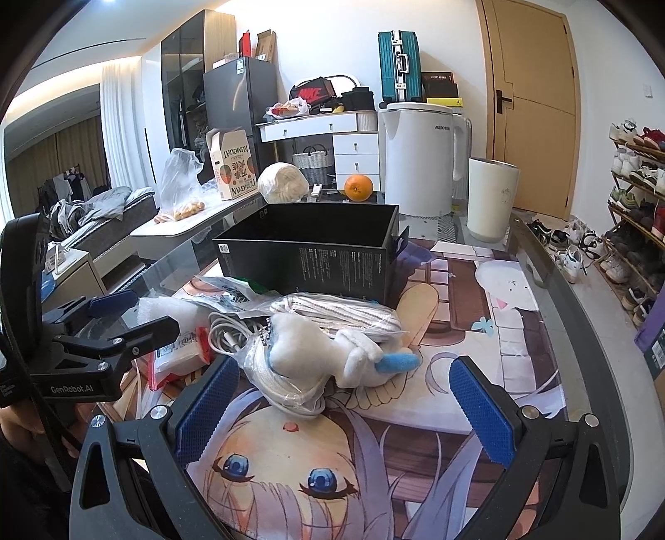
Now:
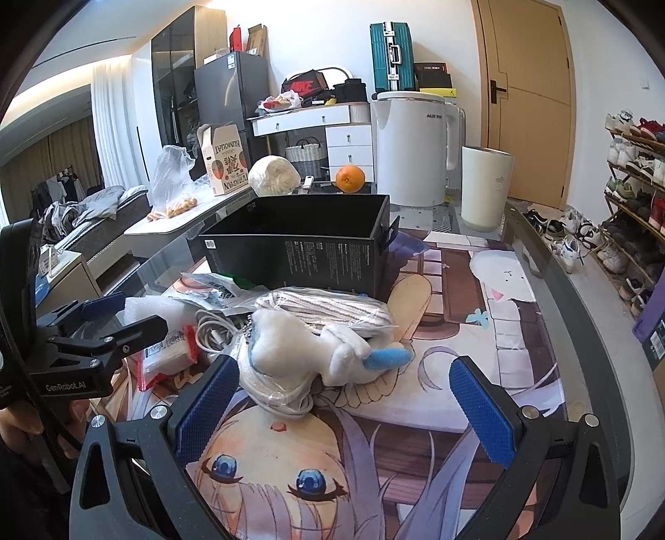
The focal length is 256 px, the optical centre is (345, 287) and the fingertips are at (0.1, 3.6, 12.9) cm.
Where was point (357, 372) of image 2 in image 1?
[369, 375]
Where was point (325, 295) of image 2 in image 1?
[337, 301]
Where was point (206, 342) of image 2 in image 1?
[218, 344]
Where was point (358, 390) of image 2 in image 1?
[368, 392]
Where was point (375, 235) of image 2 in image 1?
[386, 244]
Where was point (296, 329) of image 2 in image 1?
[313, 333]
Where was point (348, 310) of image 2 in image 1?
[360, 315]
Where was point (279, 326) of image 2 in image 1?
[296, 329]
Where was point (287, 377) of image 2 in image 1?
[303, 379]
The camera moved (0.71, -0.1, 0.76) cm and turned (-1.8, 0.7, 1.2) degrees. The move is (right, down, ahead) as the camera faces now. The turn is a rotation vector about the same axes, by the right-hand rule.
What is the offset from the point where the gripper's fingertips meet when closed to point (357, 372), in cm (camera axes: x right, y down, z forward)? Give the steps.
Same point in image 1: (369, 375)
Lens distortion: too large to triangulate
Depth by eye ≈ 14.7 cm
Right of the camera = (x - centre x) · depth / focal length = (357 - 345) · 14.7 / 256 = 0.7 cm
Down from the camera = (y - centre y) · depth / focal length = (372 - 287) · 14.7 / 256 = 4.9 cm
From the fingertips = (right, down, depth) - fingertips = (0.7, 4.9, 14.7) - (0.1, 3.6, 12.9) = (0.6, 1.3, 1.8) cm
Would the fingertips close on that exact spot? maybe
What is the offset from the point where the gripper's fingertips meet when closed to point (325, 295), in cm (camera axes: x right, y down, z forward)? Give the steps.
Same point in image 1: (337, 301)
Lens distortion: small
With the camera's turn undone = (337, 301) rotated by (1.8, -0.7, -1.2) degrees = (334, 293)
Shift in x = 334 - 325 = 9 px, too small to triangulate
Depth by eye ≈ 20.8 cm
Right of the camera = (x - centre x) · depth / focal length = (325 - 345) · 20.8 / 256 = -1.6 cm
Down from the camera = (y - centre y) · depth / focal length = (295 - 287) · 20.8 / 256 = 0.7 cm
From the fingertips = (right, down, depth) - fingertips = (-1.6, 0.7, 20.8) - (0.1, 3.6, 12.9) = (-1.7, -2.9, 7.9) cm
Would the fingertips close on that exact spot? no
